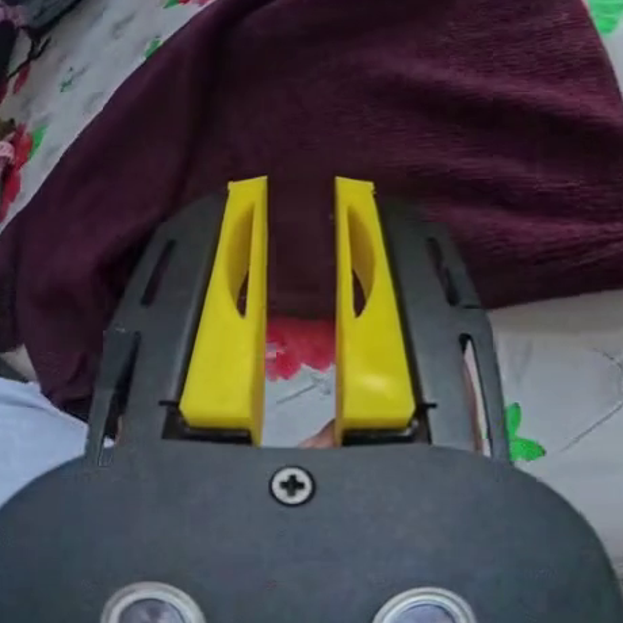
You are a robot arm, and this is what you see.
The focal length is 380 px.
[request] Compared with the spot at pixel (530, 435), is the spot at pixel (41, 161) closer to the camera? Write 1 for yes and 0 for no.
[reply] 0
[request] Compute the depth of the spot at pixel (341, 531) in camera coordinates. In m, please.
[reply] 0.051
[request] What's the camera's distance to the spot at pixel (225, 333) (m)?
[reply] 0.077
[request] Please compare the spot at pixel (210, 348) and the spot at pixel (289, 321) and say which is nearer to the camera.
[reply] spot at pixel (210, 348)
